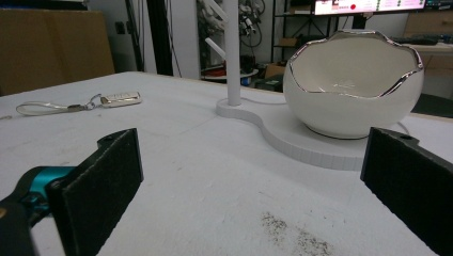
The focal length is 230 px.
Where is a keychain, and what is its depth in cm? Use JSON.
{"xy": [30, 108], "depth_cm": 43.0}
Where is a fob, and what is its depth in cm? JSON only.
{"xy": [125, 98], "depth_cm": 41.9}
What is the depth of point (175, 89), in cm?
51.0
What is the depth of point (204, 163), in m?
0.24
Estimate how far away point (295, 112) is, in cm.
25.7
